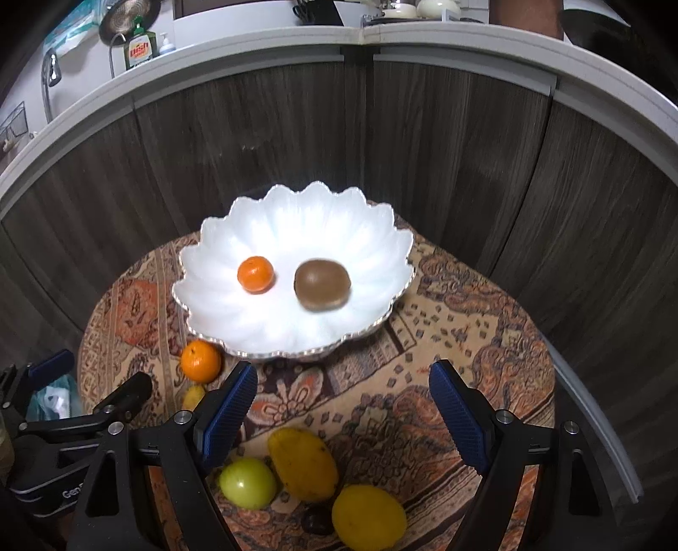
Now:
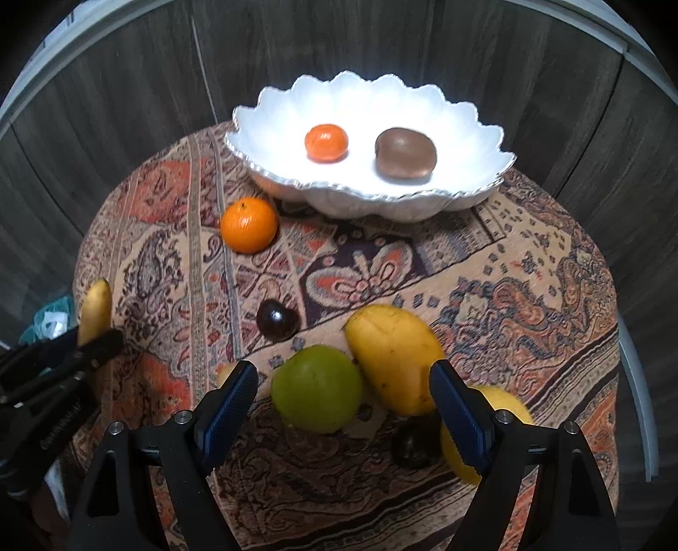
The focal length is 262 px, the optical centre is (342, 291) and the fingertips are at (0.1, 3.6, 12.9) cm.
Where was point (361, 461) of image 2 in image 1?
[284, 527]
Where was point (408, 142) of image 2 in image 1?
[319, 277]
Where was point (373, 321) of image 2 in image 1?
[281, 442]
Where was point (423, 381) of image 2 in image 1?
[311, 483]
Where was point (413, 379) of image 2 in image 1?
[303, 481]
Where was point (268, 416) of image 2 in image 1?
[225, 497]
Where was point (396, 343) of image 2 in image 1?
[292, 459]
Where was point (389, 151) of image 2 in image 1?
[304, 287]
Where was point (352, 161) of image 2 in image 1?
[278, 288]
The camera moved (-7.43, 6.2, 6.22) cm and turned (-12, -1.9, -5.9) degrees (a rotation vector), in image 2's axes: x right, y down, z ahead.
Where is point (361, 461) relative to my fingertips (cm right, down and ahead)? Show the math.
In image 1: (284, 527)
Lens distortion: too large to triangulate
Depth ≈ 13.3 cm
Right of the camera ≈ 1.1 cm
Down from the camera ≈ 10.2 cm
From the fingertips = (right, down, depth) - fingertips = (1.1, 10.2, 13.3) - (0.1, 3.6, 12.9) = (1.0, 6.6, 0.4) cm
Between the fingers? no
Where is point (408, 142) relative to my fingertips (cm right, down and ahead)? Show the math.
In image 1: (319, 277)
Lens distortion: too large to triangulate
Depth ≈ 20.7 cm
Right of the camera ≈ 6.1 cm
Down from the camera ≈ -13.7 cm
From the fingertips = (right, down, depth) - fingertips = (6.1, -13.7, 20.7) - (0.1, 3.6, 12.9) = (6.0, -17.3, 7.8) cm
Between the fingers? no
